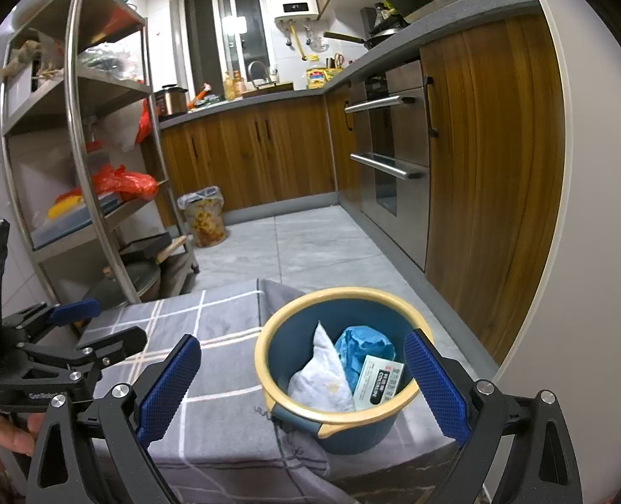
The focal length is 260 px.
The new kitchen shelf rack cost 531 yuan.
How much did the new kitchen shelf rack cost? The new kitchen shelf rack cost 531 yuan.
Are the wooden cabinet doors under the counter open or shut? The wooden cabinet doors are shut.
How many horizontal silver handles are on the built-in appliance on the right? Two handles
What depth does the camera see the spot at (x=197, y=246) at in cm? Depth: 142.6 centimetres.
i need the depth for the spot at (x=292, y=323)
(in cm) Estimated at 43.2 centimetres.
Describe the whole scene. This is a kitchen with wood-grain cabinets, a grey tiled floor and a metal shelf rack on the left. In front, a blue bin with a yellowish rim stands by a grey checked cloth, with a white item, a blue item and a small box inside. Dark gripper parts with blue pads show at the edges of the view.
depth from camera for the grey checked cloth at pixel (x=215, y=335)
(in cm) It's 43.5 centimetres away.
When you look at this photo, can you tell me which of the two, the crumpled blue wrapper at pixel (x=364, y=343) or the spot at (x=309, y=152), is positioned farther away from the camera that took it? The spot at (x=309, y=152) is the more distant one.
